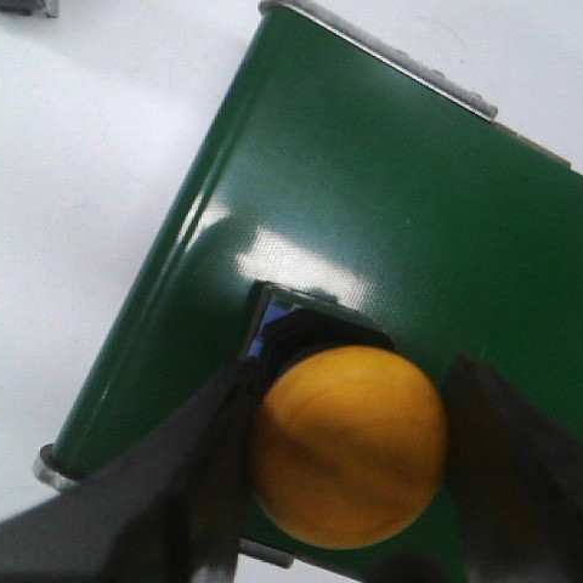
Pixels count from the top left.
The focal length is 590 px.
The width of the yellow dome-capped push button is 3.8 centimeters.
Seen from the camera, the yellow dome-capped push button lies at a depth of 11.4 centimeters.
